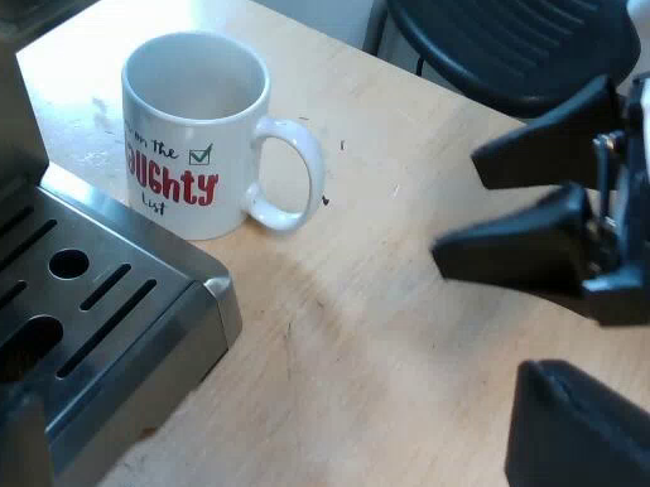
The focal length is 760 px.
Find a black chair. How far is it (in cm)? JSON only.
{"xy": [511, 13], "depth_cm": 103.5}
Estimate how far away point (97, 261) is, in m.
0.370
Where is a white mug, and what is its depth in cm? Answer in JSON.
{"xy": [196, 125], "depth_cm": 38.9}
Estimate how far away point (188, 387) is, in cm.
37.8
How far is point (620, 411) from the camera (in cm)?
9.7
